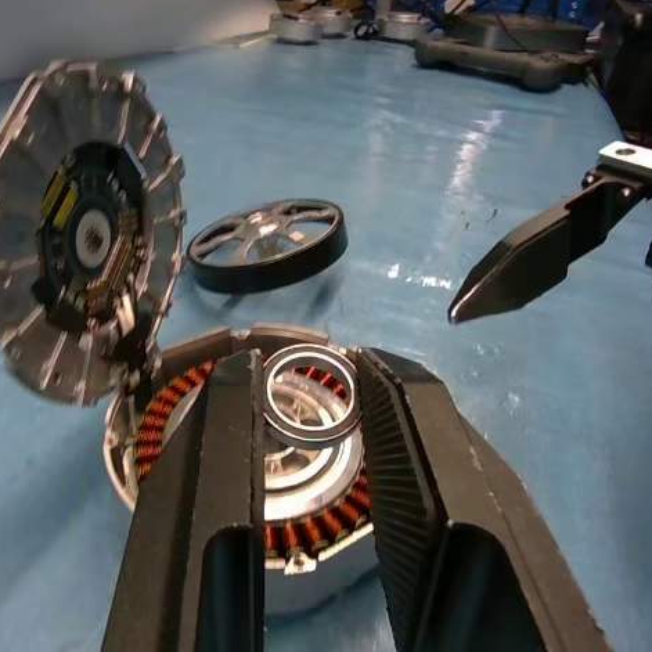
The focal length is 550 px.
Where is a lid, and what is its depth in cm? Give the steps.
Pixel: (75, 226)
Edges: (64, 402), (87, 61)
Size in the image = √((87 - 64)² + (402 - 61)²) = 342 px
Real size ≈ 8.5 cm
Distance from the camera = focal length × real size / size in the image = 550 × 8.5 / 342 = 13.7 cm
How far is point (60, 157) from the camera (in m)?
0.13
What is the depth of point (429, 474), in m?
0.07
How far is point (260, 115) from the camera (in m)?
0.55
